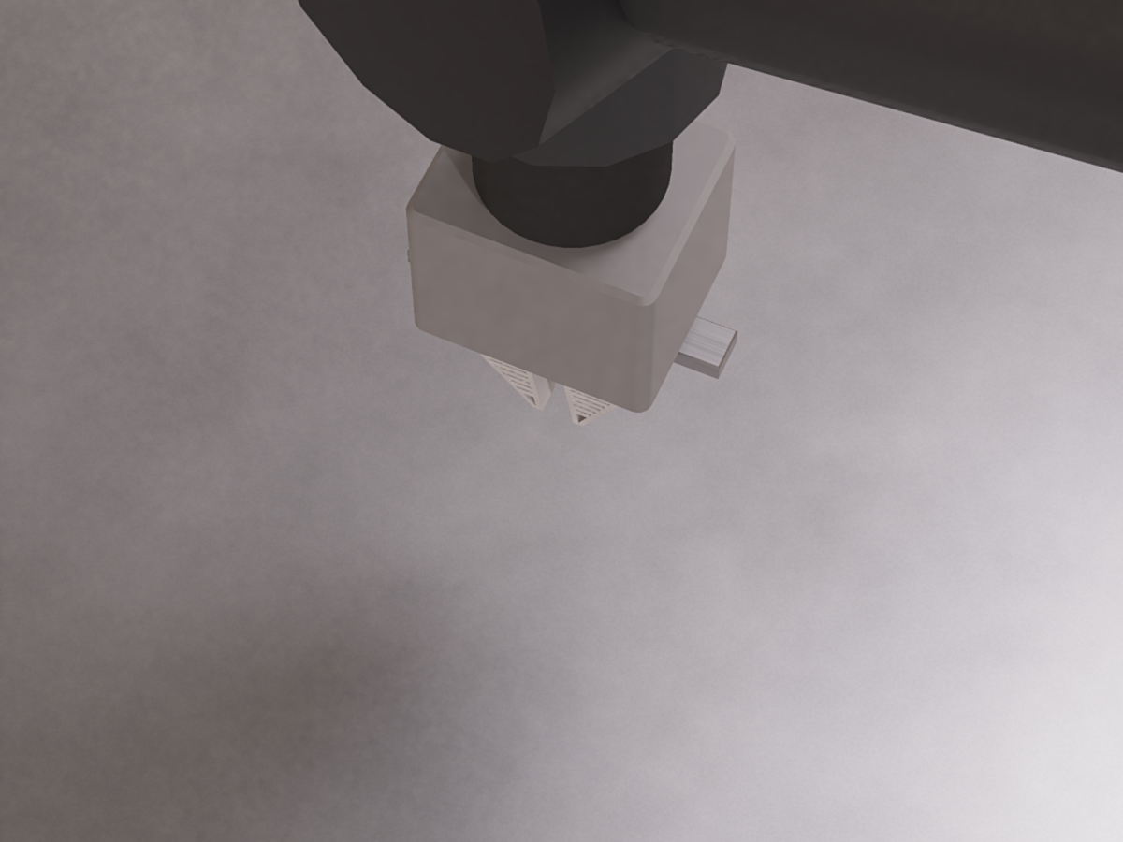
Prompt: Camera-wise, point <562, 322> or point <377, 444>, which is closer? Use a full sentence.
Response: Comparing point <562, 322> with point <377, 444>, the nearer to the camera is point <562, 322>.

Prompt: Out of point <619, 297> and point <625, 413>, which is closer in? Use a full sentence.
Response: Of point <619, 297> and point <625, 413>, the shallower in depth is point <619, 297>.

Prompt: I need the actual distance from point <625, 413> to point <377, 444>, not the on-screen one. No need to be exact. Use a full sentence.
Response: The 3D distance between point <625, 413> and point <377, 444> comes to 8 cm.

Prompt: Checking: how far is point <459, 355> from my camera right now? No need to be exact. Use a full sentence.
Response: Point <459, 355> lies at roughly 97 cm from the camera.

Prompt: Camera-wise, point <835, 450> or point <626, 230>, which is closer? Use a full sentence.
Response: Between point <835, 450> and point <626, 230>, the one more in the foreground is point <626, 230>.

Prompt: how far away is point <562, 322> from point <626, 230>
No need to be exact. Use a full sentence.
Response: From point <626, 230> to point <562, 322> it is 3 cm.

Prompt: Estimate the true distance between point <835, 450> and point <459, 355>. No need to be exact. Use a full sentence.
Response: The 3D distance between point <835, 450> and point <459, 355> comes to 12 cm.

